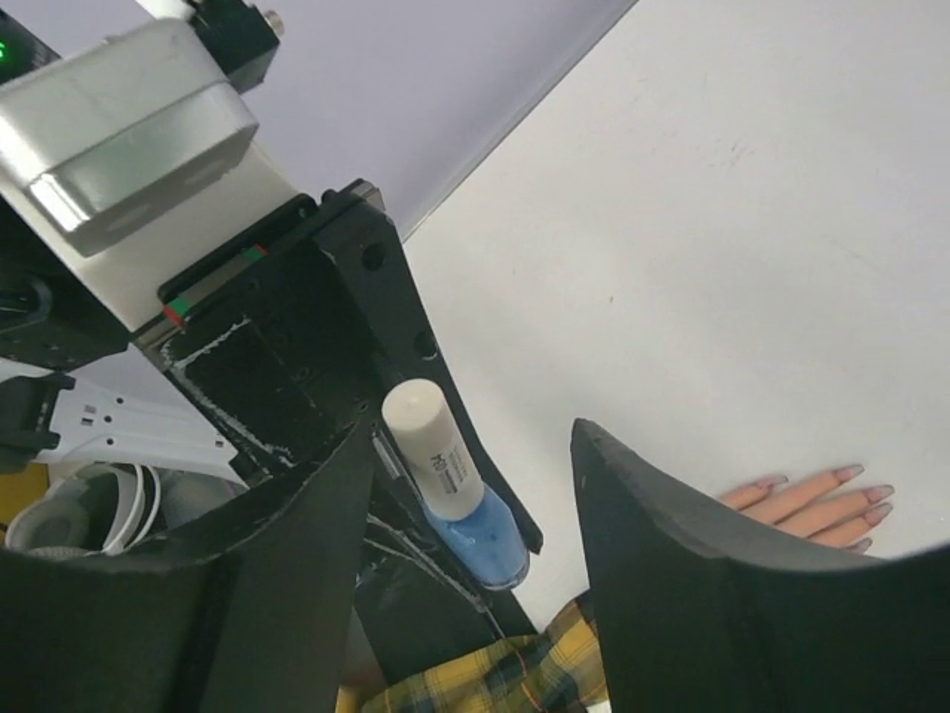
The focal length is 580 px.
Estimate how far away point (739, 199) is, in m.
0.582
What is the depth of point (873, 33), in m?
0.570
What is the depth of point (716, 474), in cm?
50.8
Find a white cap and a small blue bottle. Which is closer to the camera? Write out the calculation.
White cap: at (417, 415), depth ≈ 13.3 cm
Small blue bottle: at (472, 520), depth ≈ 15.9 cm
Depths: 13.3 < 15.9
Answer: white cap
